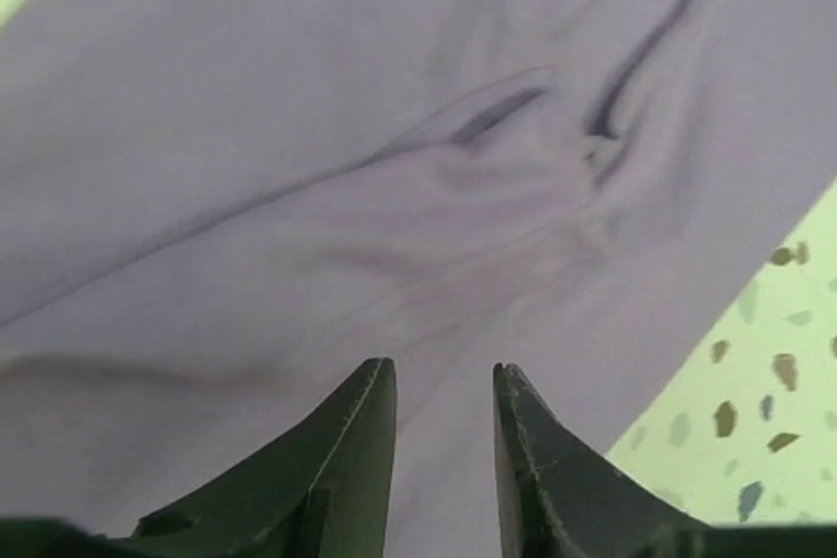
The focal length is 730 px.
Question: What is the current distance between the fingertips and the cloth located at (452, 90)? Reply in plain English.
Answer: Looks like 12.5 centimetres.

